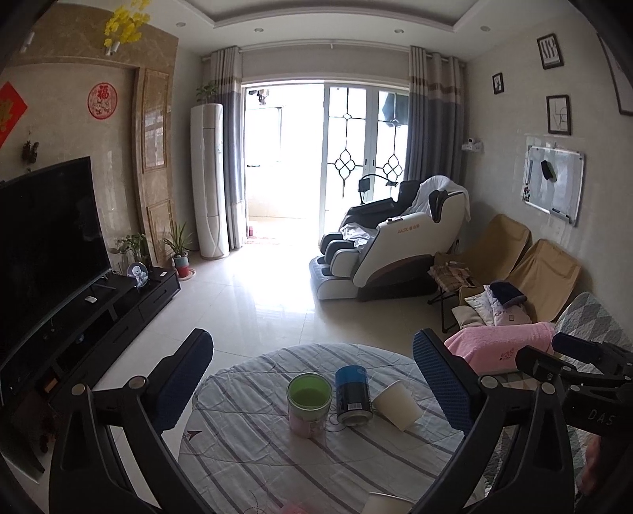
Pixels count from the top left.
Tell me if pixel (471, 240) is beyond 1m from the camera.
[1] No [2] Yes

2

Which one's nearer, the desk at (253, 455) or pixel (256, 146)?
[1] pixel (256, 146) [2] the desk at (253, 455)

2

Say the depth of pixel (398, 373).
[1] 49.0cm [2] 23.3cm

1

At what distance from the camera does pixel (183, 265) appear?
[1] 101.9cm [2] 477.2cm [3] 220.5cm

3

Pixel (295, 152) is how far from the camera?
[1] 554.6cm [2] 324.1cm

2

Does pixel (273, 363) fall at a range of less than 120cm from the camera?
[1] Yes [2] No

1

